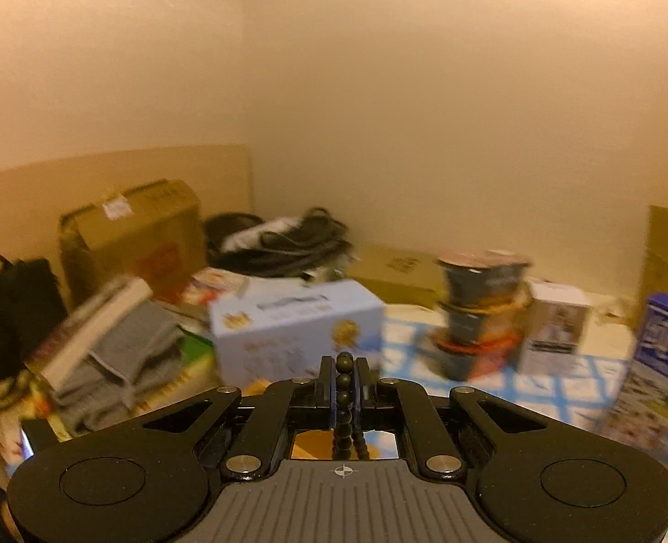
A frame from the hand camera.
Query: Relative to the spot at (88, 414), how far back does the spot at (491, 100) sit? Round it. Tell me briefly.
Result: Something like 26in.
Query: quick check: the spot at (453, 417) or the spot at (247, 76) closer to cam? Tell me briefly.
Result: I'd say the spot at (453, 417).
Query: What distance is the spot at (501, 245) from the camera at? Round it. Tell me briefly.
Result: The camera is 46in from the spot at (501, 245).
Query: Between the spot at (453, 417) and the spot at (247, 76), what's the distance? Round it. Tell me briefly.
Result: It's about 66in.
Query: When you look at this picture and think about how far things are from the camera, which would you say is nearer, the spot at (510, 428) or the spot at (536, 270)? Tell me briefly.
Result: The spot at (510, 428) is closest.
